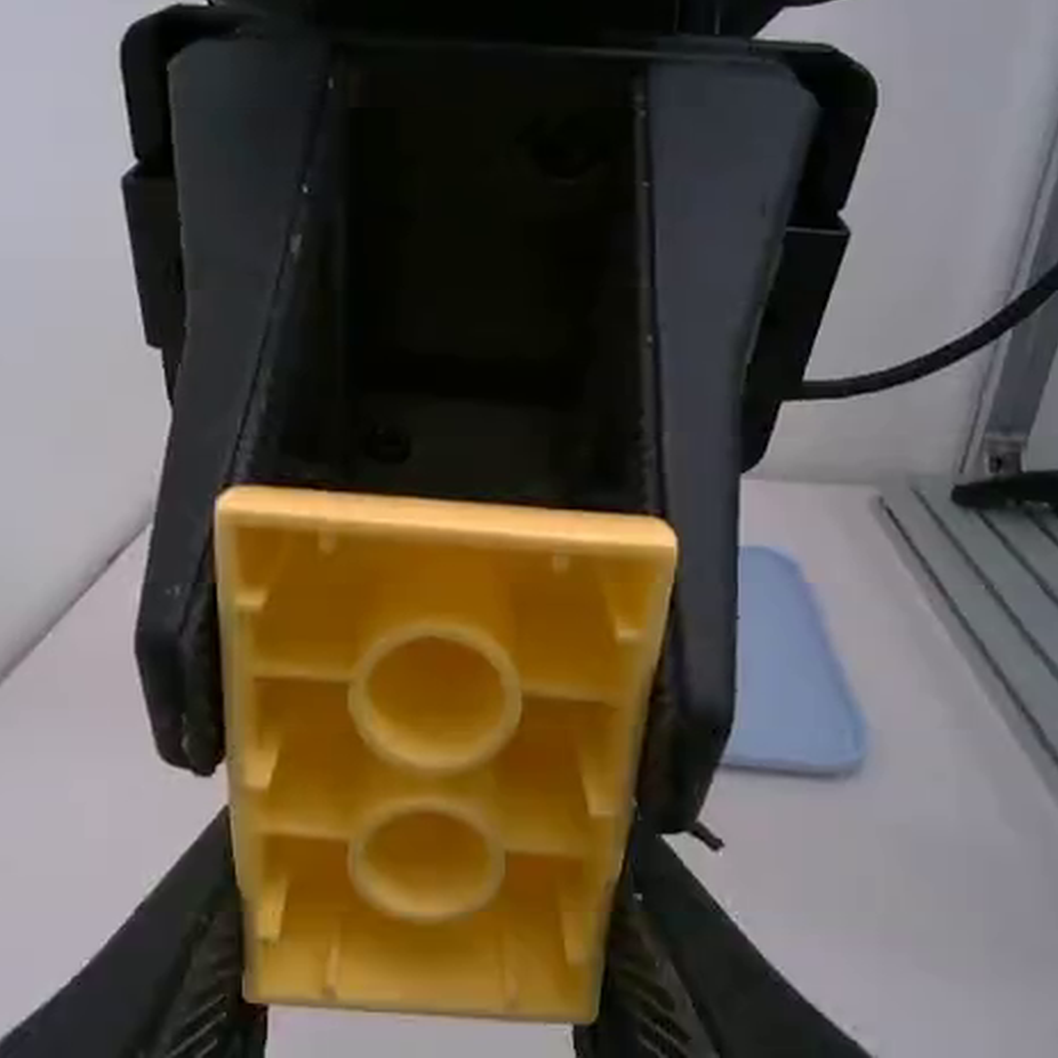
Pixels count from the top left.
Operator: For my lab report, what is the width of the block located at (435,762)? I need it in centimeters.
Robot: roughly 3.3 cm
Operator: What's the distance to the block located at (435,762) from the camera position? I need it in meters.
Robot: The depth is 0.071 m.
